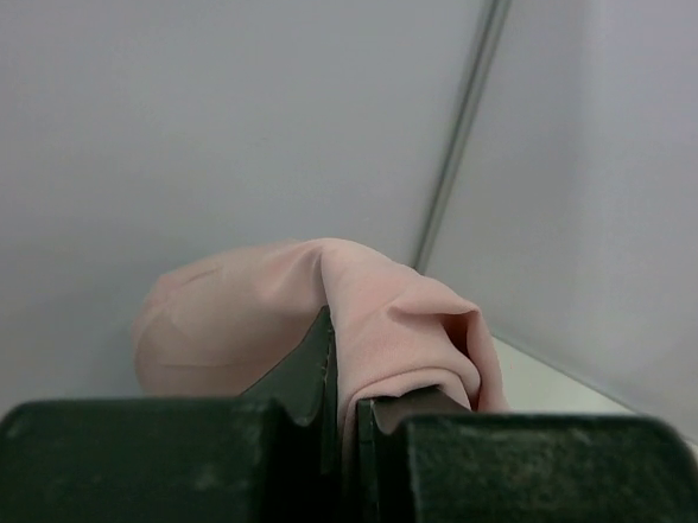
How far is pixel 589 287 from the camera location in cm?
79.4

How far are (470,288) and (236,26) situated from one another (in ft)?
2.322

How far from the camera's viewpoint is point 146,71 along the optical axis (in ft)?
0.995

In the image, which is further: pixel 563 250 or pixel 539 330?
pixel 539 330

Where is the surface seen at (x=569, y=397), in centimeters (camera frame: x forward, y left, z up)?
(79.8, -37.9, -23.5)

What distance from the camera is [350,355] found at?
98 mm

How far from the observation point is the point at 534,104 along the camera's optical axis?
0.729m

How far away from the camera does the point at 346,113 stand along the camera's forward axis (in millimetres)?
501

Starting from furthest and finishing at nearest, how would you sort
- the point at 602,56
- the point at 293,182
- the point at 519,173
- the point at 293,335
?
the point at 519,173, the point at 602,56, the point at 293,182, the point at 293,335

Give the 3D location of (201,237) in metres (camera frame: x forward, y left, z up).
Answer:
(0.403, 0.129, 0.021)

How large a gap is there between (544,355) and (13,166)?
875 millimetres

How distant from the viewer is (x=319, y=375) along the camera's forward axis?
0.288 ft

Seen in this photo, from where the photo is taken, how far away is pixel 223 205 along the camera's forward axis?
0.409 metres

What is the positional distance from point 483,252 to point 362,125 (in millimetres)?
434

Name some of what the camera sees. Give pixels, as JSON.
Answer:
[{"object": "fabric", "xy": [316, 298]}]

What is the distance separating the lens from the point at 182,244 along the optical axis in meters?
0.388

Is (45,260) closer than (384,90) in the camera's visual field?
Yes

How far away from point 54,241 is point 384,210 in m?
0.485
